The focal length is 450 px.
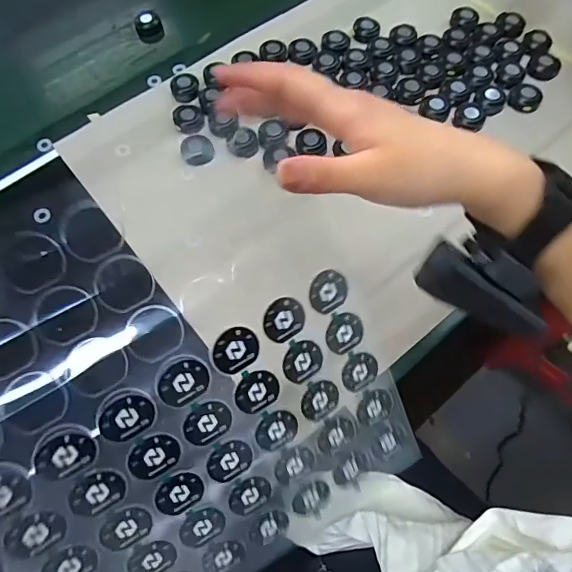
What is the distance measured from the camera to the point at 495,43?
0.482 metres

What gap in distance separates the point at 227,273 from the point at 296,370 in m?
0.155

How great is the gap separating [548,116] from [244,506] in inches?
18.35

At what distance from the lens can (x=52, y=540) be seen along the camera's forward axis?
206 millimetres

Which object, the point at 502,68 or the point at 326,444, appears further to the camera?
the point at 502,68

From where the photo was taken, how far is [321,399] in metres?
0.254

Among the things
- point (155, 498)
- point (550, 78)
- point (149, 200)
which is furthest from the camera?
point (550, 78)

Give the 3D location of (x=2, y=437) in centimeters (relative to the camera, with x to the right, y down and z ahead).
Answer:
(-12.2, 6.5, 19.4)

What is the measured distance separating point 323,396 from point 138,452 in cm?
10.1

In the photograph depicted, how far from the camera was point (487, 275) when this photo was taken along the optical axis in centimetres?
23.2

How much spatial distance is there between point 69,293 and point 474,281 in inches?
7.91

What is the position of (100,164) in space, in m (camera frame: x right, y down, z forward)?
(-0.176, -0.116, 0.429)

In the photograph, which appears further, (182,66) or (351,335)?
(182,66)

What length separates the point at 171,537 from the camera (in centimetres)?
23.6

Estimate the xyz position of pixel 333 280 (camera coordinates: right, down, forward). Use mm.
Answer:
(26, -3, 242)

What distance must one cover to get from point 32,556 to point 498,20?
611 mm

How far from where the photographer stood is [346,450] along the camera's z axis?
269mm

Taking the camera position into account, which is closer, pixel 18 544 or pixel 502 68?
pixel 18 544

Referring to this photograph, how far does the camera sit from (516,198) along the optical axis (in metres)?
0.221

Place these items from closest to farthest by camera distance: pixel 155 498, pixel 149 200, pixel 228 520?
1. pixel 155 498
2. pixel 228 520
3. pixel 149 200

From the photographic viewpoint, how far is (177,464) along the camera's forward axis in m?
0.226

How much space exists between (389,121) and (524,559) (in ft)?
0.824

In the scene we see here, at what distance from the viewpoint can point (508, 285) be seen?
0.763ft
